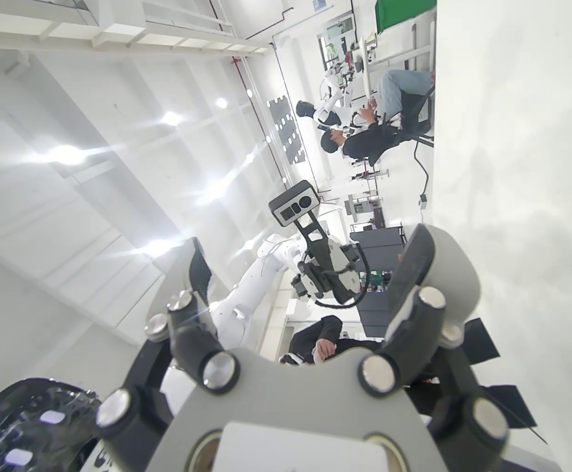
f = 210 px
Comparing how far the surface at column 294, row 92 and the surface at column 135, row 77 are from the camera, the nearer is the surface at column 135, row 77.
In this image, the depth of the surface at column 59, row 59 is roughly three hundred seventy-eight centimetres.
For the surface at column 106, row 84 versus the surface at column 363, row 138, the deeper object is the surface at column 106, row 84.
The distance between the lens and the surface at column 125, row 165 is four hundred forty-eight centimetres.
